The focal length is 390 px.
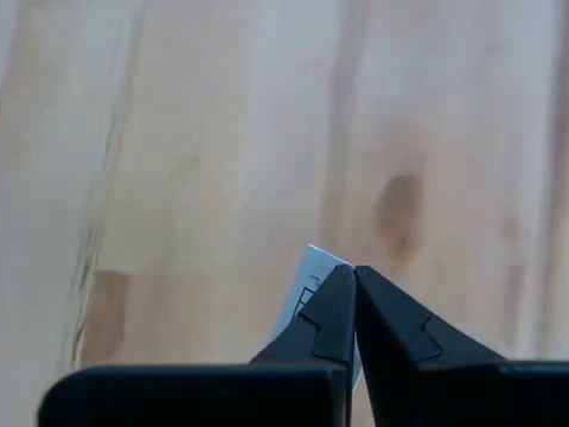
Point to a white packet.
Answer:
[305, 291]

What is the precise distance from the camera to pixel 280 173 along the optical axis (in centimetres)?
15.2

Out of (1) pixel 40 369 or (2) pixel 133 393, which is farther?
(1) pixel 40 369

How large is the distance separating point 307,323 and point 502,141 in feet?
0.444

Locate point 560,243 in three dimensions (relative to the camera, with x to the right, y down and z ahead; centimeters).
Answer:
(12.0, 1.3, 15.6)

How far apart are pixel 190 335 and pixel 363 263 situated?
0.071m

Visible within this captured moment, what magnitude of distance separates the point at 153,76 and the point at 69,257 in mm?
74

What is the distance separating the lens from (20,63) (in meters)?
0.150

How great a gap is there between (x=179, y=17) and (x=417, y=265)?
13.7 centimetres

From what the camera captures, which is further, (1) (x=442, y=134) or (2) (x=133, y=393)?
(1) (x=442, y=134)

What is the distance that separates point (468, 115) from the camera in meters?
0.158

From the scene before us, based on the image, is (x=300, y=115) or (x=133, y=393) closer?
(x=133, y=393)

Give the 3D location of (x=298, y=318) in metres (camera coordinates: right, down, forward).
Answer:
(0.003, 0.020, 0.074)

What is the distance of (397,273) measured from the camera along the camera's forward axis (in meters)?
0.152

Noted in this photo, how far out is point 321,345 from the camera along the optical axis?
0.205 feet

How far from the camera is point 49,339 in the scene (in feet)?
0.474

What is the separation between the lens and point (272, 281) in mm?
150

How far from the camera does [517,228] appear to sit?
0.510 ft
